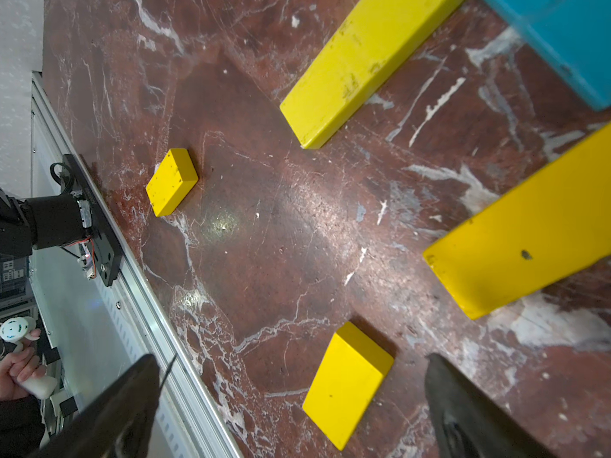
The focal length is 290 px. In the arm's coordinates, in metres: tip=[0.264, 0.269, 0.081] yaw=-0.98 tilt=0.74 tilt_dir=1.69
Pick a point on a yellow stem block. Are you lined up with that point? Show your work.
Yellow stem block: at (174, 179)
Spot straight below the gripper: (382, 287)
Offset right in the image ≈ -0.171 m
Offset up in the image ≈ 0.043 m
Image right, in the arm's axes = (cos(yaw), sin(yaw)) = (cos(-0.98), sin(-0.98)) = (0.557, -0.830)
Image up, in the arm's axes = (-sin(yaw), cos(yaw)) = (0.830, 0.557)
Move = offset right × image right + offset up × image up = -0.171 × (0.557, -0.830) + 0.043 × (0.830, 0.557) = (-0.060, 0.166) m
New position = tip + move = (0.264, 0.269) + (-0.060, 0.166) = (0.204, 0.435) m
Distance to move = √((-0.060)² + 0.166²) = 0.177 m
Lined up (within 0.02 m)? 0.177 ≥ 0.02, so no
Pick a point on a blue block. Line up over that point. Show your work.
Blue block: at (609, 5)
Spot straight below the gripper: (382, 287)
Offset right in the image ≈ 0.067 m
Offset up in the image ≈ 0.104 m
Image right, in the arm's axes = (cos(yaw), sin(yaw)) = (cos(-0.98), sin(-0.98)) = (0.557, -0.830)
Image up, in the arm's axes = (-sin(yaw), cos(yaw)) = (0.830, 0.557)
Move = offset right × image right + offset up × image up = 0.067 × (0.557, -0.830) + 0.104 × (0.830, 0.557) = (0.124, 0.002) m
New position = tip + move = (0.264, 0.269) + (0.124, 0.002) = (0.388, 0.271) m
Distance to move = √(0.124² + 0.002²) = 0.124 m
Lined up before moving (within 0.02 m)? 0.124 ≥ 0.02, so no
